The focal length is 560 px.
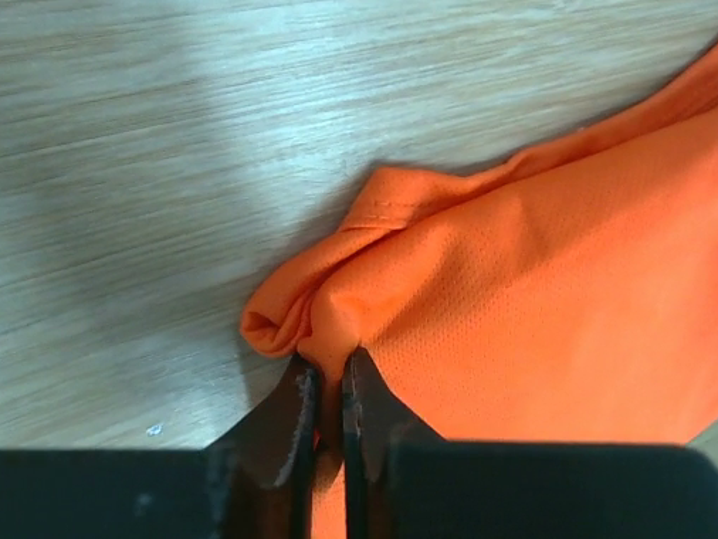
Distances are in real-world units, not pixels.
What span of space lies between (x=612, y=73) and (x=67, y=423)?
0.167 metres

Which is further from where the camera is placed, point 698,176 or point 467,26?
point 698,176

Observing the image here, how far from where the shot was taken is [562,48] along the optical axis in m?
0.144

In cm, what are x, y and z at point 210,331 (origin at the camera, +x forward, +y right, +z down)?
(13.2, -3.5, 1.5)

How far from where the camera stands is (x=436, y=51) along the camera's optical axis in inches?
4.96

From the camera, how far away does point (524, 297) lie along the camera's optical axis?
0.160m

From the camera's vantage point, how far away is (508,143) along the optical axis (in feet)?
0.495

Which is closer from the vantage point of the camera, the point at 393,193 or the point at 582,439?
the point at 393,193

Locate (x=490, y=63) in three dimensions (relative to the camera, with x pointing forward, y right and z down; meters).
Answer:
(0.135, 0.031, -0.049)

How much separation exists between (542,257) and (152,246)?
10.3cm

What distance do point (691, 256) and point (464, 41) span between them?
128 mm

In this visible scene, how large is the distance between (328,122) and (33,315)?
0.072 metres

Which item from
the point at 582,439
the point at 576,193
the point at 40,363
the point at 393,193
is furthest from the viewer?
the point at 582,439

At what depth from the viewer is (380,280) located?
14.0 centimetres

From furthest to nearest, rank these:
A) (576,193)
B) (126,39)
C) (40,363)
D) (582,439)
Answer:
(582,439) → (576,193) → (40,363) → (126,39)

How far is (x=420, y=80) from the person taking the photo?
0.127m

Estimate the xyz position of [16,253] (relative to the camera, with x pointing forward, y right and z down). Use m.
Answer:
(0.101, -0.064, -0.003)

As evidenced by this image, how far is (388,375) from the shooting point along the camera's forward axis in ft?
0.490

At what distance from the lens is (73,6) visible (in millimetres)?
88

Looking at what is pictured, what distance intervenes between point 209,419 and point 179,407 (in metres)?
0.010

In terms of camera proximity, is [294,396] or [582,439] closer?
[294,396]

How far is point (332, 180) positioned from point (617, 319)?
0.412ft

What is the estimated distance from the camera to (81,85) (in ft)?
0.308
